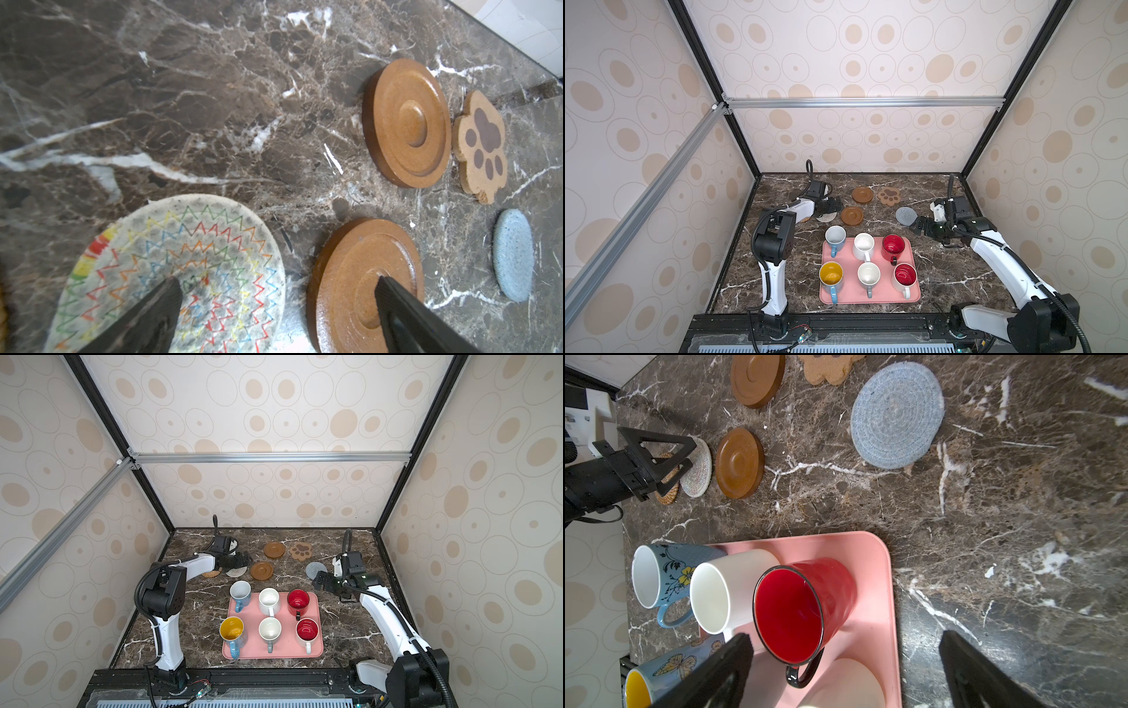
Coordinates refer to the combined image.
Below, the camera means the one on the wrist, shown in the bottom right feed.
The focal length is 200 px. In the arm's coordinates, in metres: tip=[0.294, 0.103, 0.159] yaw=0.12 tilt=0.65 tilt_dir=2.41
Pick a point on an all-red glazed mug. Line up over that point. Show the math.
All-red glazed mug: at (805, 599)
Where the gripper would land: (901, 577)
Error right in the image ~ -0.119 m
Error up in the image ~ -0.034 m
Image right, in the arm's axes = (cos(yaw), sin(yaw)) = (cos(0.12), sin(0.12)) = (0.993, 0.120)
Image up, in the arm's axes = (-sin(yaw), cos(yaw)) = (-0.120, 0.993)
Move = error right * image right + error up * image up = -0.119 * (0.993, 0.120) + (-0.034) * (-0.120, 0.993) = (-0.114, -0.048) m
Target = tip + move = (0.294, 0.103) + (-0.114, -0.048) = (0.180, 0.055) m
Distance to move = sqrt((-0.114)**2 + (-0.048)**2) = 0.124 m
Lined up already (within 0.02 m)? 0.124 >= 0.02, so no
